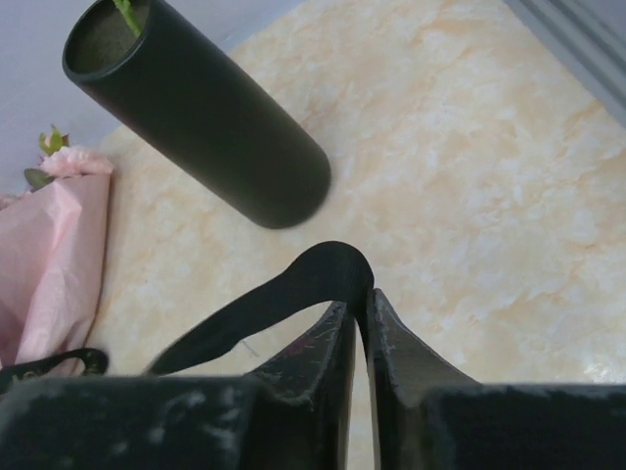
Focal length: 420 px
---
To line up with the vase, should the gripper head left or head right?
Left
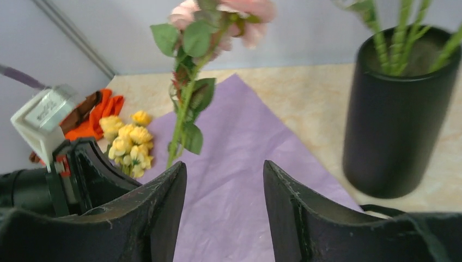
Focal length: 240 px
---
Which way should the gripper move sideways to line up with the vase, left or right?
Right
